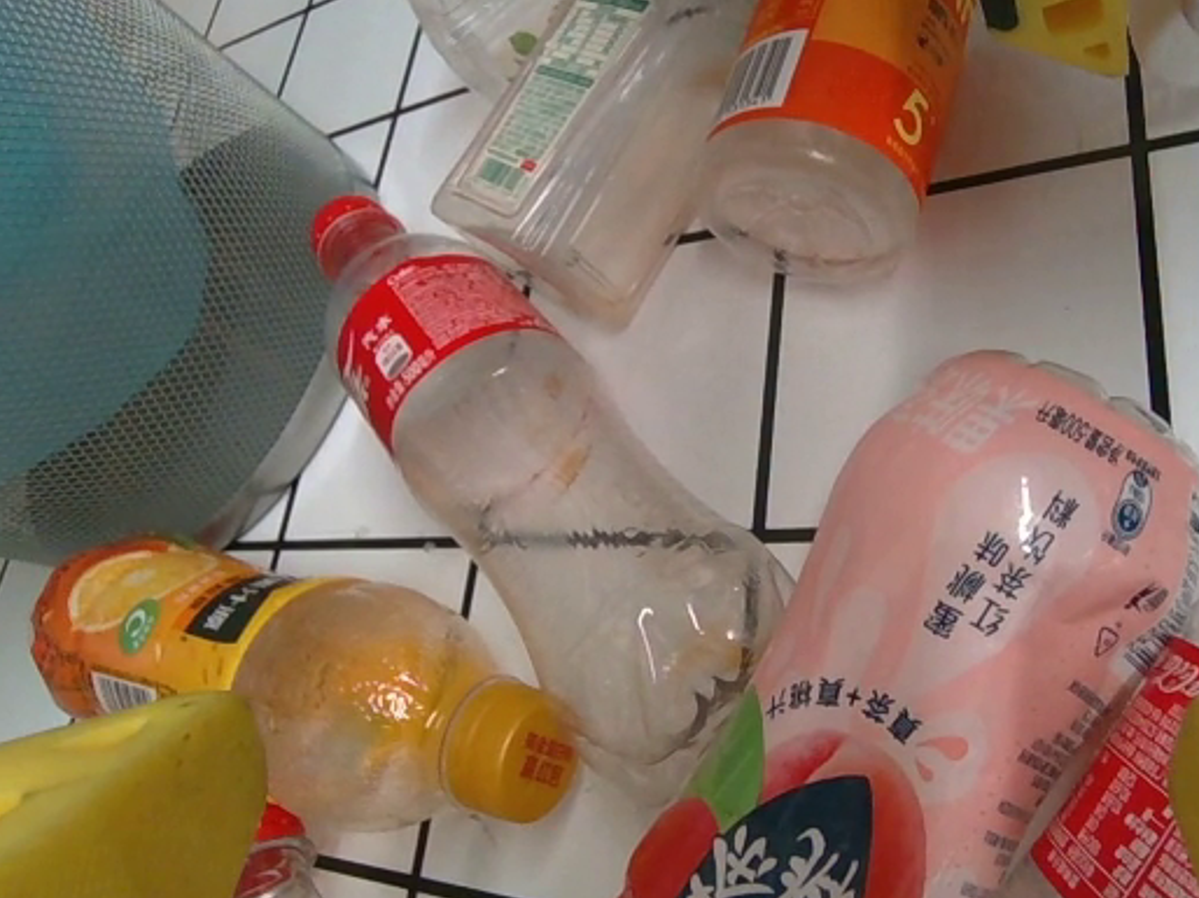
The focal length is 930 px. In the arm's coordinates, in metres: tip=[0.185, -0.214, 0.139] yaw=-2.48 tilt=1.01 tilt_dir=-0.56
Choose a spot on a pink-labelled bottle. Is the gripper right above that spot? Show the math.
Pink-labelled bottle: pixel (941, 661)
Where the gripper would land: (929, 787)
Error right in the picture ≈ 0.005 m
Error up in the picture ≈ 0.019 m
Picture right, in the arm's axes = (cos(yaw), sin(yaw)) = (cos(-2.48), sin(-2.48)) = (-0.789, -0.614)
Picture up, in the arm's axes = (-sin(yaw), cos(yaw)) = (0.614, -0.789)
Move = error right * picture right + error up * picture up = 0.005 * (-0.789, -0.614) + 0.019 * (0.614, -0.789) = (0.008, -0.018) m
New position = tip + move = (0.185, -0.214) + (0.008, -0.018) = (0.193, -0.232) m
Distance to move = sqrt(0.008^2 + (-0.018)^2) = 0.01970 m
Lined up (within 0.02 m)? 0.01970 < 0.02, so yes
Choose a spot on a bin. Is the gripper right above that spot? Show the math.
Bin: pixel (103, 239)
Where the gripper would land: (929, 787)
Error right in the picture ≈ -0.209 m
Error up in the picture ≈ 0.149 m
Picture right, in the arm's axes = (cos(yaw), sin(yaw)) = (cos(-2.48), sin(-2.48)) = (-0.789, -0.614)
Picture up, in the arm's axes = (-sin(yaw), cos(yaw)) = (0.614, -0.789)
Move = error right * picture right + error up * picture up = -0.209 * (-0.789, -0.614) + 0.149 * (0.614, -0.789) = (0.256, 0.011) m
New position = tip + move = (0.185, -0.214) + (0.256, 0.011) = (0.441, -0.203) m
Distance to move = sqrt(0.256^2 + 0.011^2) = 0.256 m
Lined up (within 0.02 m)? 0.256 >= 0.02, so no
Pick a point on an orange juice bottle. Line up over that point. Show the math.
Orange juice bottle: pixel (311, 682)
Where the gripper would land: (929, 787)
Error right in the picture ≈ -0.163 m
Error up in the picture ≈ 0.030 m
Picture right, in the arm's axes = (cos(yaw), sin(yaw)) = (cos(-2.48), sin(-2.48)) = (-0.789, -0.614)
Picture up, in the arm's axes = (-sin(yaw), cos(yaw)) = (0.614, -0.789)
Move = error right * picture right + error up * picture up = -0.163 * (-0.789, -0.614) + 0.030 * (0.614, -0.789) = (0.147, 0.076) m
New position = tip + move = (0.185, -0.214) + (0.147, 0.076) = (0.332, -0.138) m
Distance to move = sqrt(0.147^2 + 0.076^2) = 0.165 m
Lined up before the move (within 0.02 m)? 0.165 >= 0.02, so no
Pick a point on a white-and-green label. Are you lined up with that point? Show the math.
White-and-green label: pixel (544, 94)
Where the gripper would land: (929, 787)
Error right in the picture ≈ -0.092 m
Error up in the picture ≈ 0.191 m
Picture right, in the arm's axes = (cos(yaw), sin(yaw)) = (cos(-2.48), sin(-2.48)) = (-0.789, -0.614)
Picture up, in the arm's axes = (-sin(yaw), cos(yaw)) = (0.614, -0.789)
Move = error right * picture right + error up * picture up = -0.092 * (-0.789, -0.614) + 0.191 * (0.614, -0.789) = (0.190, -0.094) m
New position = tip + move = (0.185, -0.214) + (0.190, -0.094) = (0.375, -0.308) m
Distance to move = sqrt(0.190^2 + (-0.094)^2) = 0.212 m
Lined up (within 0.02 m)? 0.212 >= 0.02, so no
